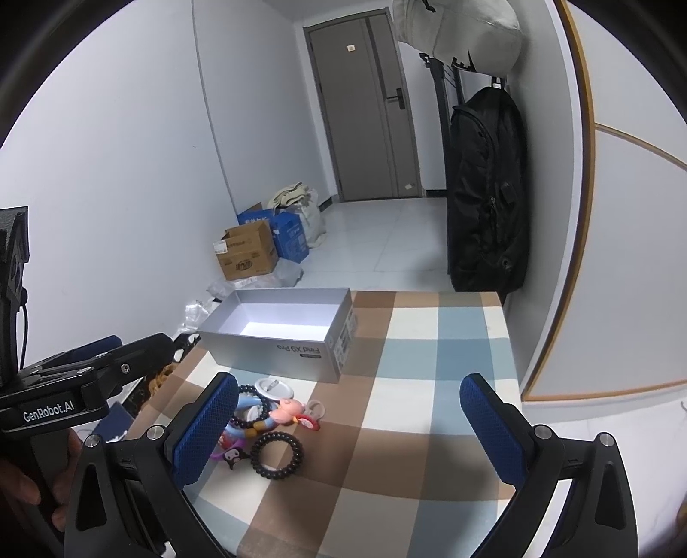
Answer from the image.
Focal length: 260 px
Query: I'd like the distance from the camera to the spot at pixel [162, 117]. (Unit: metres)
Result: About 0.751 metres.
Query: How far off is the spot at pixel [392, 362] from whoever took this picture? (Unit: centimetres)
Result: About 28.8 centimetres.
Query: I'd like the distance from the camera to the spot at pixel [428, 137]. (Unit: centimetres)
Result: About 198.6 centimetres.
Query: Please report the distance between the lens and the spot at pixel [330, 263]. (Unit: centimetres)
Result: About 148.6 centimetres.
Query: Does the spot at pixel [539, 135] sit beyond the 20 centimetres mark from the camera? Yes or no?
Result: Yes.
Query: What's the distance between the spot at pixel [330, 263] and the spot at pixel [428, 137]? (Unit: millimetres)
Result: About 1568 millimetres.
